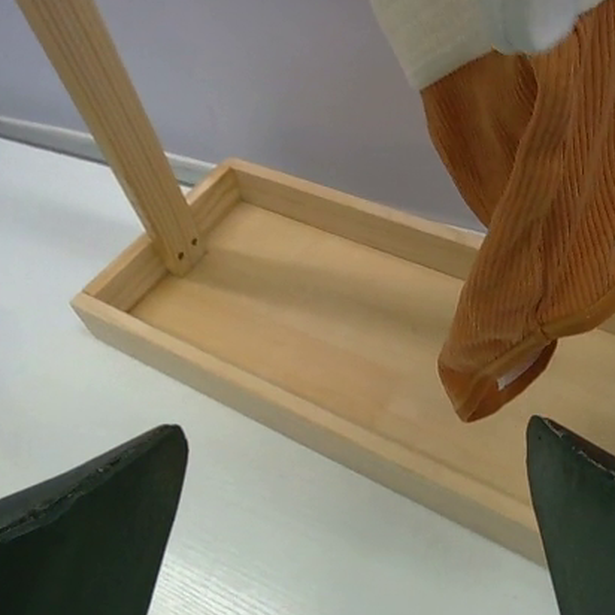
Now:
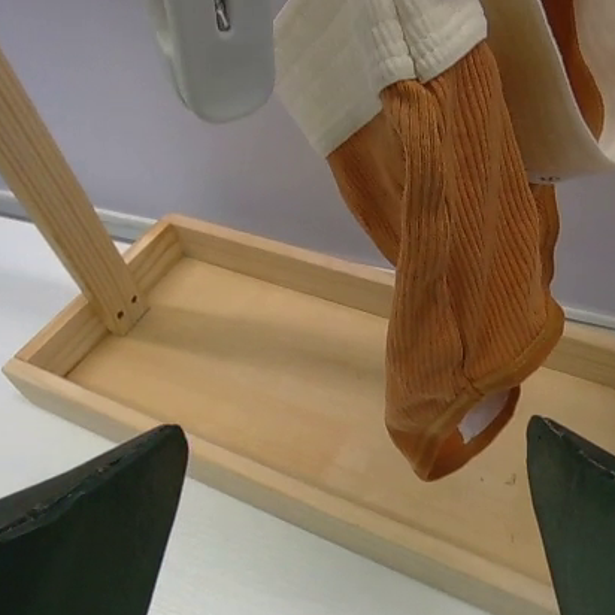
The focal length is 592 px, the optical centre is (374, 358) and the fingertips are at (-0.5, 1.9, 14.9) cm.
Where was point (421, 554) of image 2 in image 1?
[472, 500]
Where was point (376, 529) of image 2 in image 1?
[429, 473]
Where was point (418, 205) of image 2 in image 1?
[539, 142]
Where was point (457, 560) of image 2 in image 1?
[506, 507]
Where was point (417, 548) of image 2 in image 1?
[468, 494]
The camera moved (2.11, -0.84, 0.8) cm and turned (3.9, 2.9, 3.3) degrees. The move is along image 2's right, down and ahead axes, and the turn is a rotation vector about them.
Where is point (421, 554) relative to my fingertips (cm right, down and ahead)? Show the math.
In image 1: (472, 500)
Lens distortion: small
Corrected for the turn = (472, 500) rotated by (-3.9, -2.9, -3.3) degrees = (452, 537)
Shift in x = 452 - 421 = 31 px
Pixels from centre = 452 - 374 = 78 px
Depth = (focal length * move right - pixels from centre * move ahead) / shift = (592 * 2.11 - 78 * 0.8) / 31 = (1249.12 - 62.4) / 31 = 1186.72 / 31 = 38.3 cm
Right of the camera = (x - centre x) * depth / focal length = (421 - 374) * 38.3 / 592 = 3.0 cm
Down from the camera = (y - centre y) * depth / focal length = (554 - 358) * 38.3 / 592 = 12.7 cm
Offset = (right, down, depth) - fingertips = (3.0, 12.7, 38.3) - (-0.5, 1.9, 14.9) = (3.5, 10.8, 23.4) cm
Between the fingers? no
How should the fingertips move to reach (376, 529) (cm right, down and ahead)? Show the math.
In image 1: (429, 473)
Lens distortion: small
Corrected for the turn = (429, 473) rotated by (-3.9, -2.9, -3.3) degrees = (407, 512)
Shift in x = 407 - 376 = 31 px
Pixels from centre = 407 - 374 = 33 px
Depth = (focal length * move right - pixels from centre * move ahead) / shift = (592 * 2.11 - 33 * 0.8) / 31 = (1249.12 - 26.4) / 31 = 1222.72 / 31 = 39.4 cm
Right of the camera = (x - centre x) * depth / focal length = (376 - 374) * 39.4 / 592 = 0.1 cm
Down from the camera = (y - centre y) * depth / focal length = (529 - 358) * 39.4 / 592 = 11.4 cm
Offset = (right, down, depth) - fingertips = (0.1, 11.4, 39.4) - (-0.5, 1.9, 14.9) = (0.6, 9.5, 24.5) cm
Between the fingers? no
